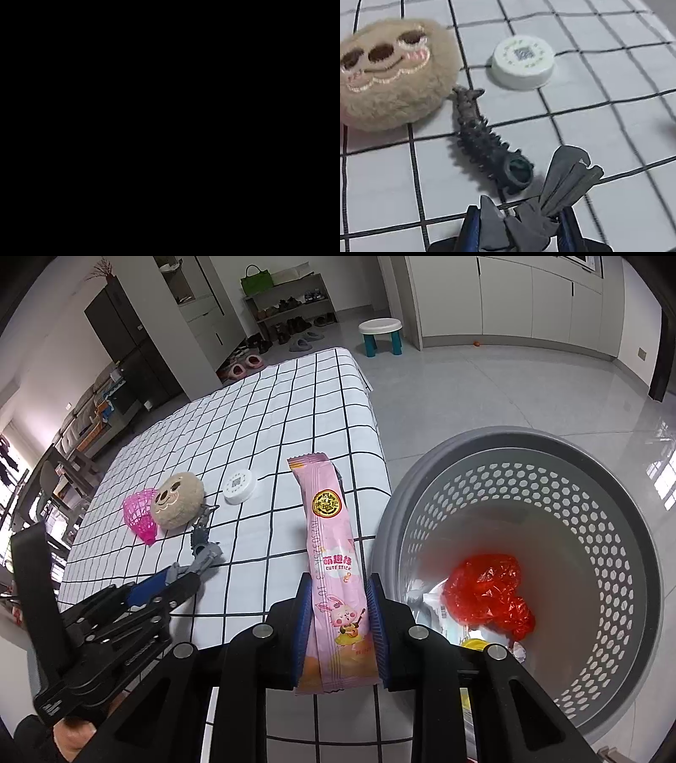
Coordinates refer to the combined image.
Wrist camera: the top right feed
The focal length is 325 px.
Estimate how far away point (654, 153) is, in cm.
17.1
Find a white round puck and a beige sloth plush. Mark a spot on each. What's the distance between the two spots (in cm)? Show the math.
White round puck: pixel (524, 62), depth ≈ 19.0 cm
Beige sloth plush: pixel (393, 74), depth ≈ 14.1 cm
Offset across the image ≈ 6.3 cm
Depth offset = 19.0 − 14.1 = 4.9 cm
Total distance = √(offset across the image² + depth offset²) = √(6.3² + 4.9²) = 8.0 cm
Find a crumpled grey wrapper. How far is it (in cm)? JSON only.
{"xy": [563, 182], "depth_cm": 13.0}
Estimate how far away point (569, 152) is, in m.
0.141
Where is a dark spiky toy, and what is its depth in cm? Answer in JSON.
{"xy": [486, 146], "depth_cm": 15.2}
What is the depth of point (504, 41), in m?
0.200
